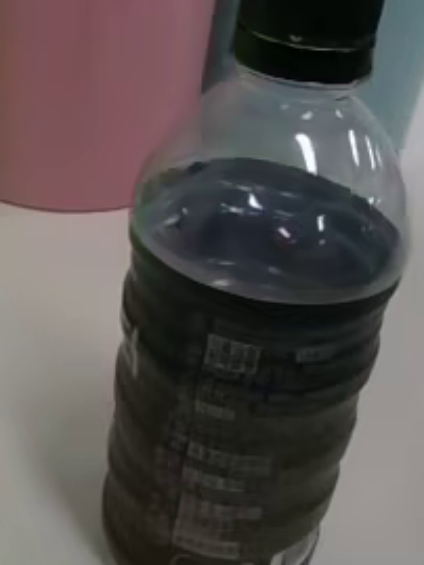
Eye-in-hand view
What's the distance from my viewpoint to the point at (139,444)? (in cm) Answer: 22.0cm
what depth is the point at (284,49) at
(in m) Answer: 0.169m
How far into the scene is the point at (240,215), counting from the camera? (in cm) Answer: 18.1cm
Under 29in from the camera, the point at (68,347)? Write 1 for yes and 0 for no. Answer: 1
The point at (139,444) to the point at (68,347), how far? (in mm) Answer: 128mm
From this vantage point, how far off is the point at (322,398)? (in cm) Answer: 20.0cm
